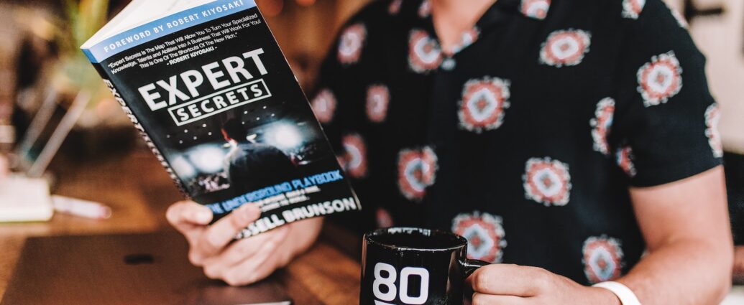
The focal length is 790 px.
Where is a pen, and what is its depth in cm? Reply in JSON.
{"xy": [80, 208], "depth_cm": 120.6}
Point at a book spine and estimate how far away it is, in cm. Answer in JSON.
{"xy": [139, 127], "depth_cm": 77.6}
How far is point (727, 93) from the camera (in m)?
1.34
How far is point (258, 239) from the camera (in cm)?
89.0
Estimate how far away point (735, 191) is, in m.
1.15
